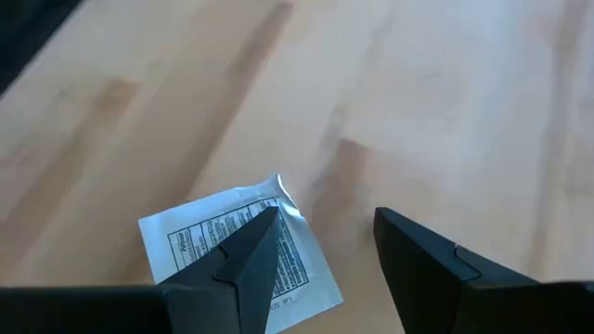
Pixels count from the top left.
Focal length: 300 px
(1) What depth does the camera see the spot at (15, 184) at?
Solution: 3.5 in
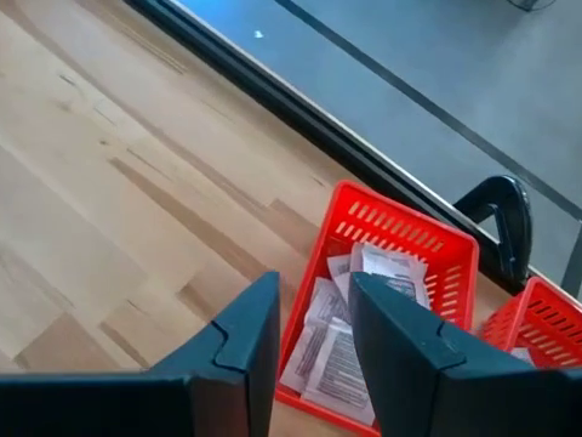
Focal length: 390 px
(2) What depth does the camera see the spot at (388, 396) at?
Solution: 3.1 in
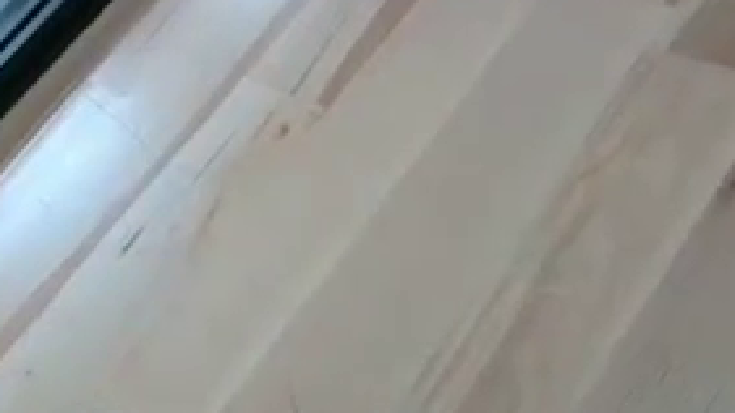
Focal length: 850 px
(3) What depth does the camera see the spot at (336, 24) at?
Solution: 14.5 in
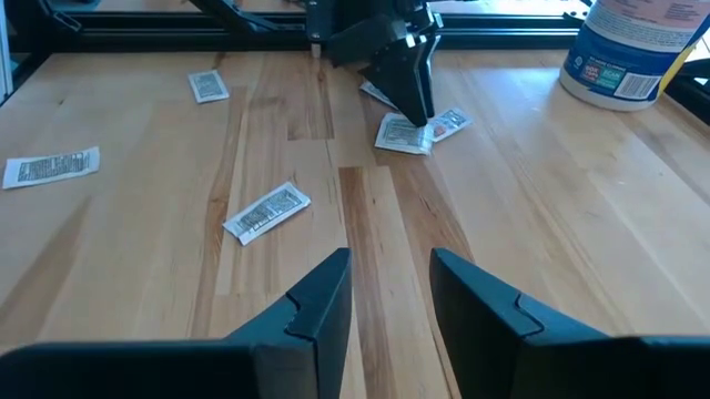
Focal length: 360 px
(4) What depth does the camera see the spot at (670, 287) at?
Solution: 9.7 in
